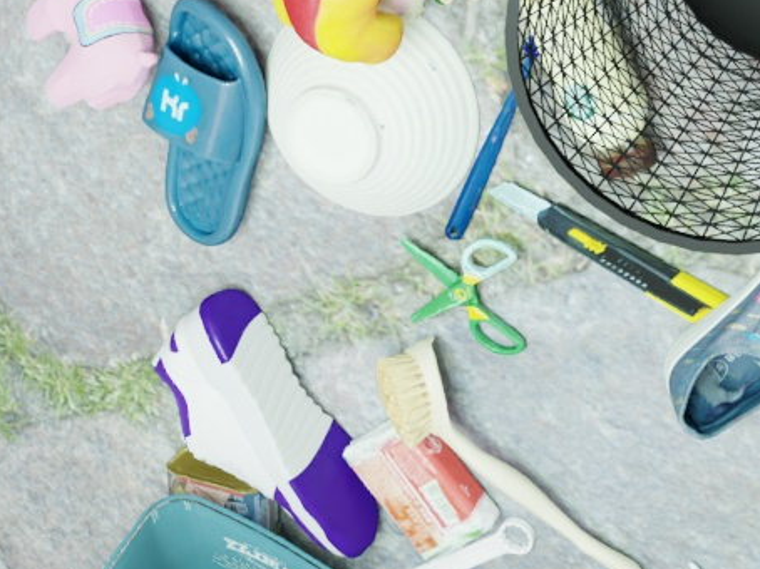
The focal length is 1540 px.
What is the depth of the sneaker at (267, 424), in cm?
126.4
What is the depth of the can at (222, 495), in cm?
132.4
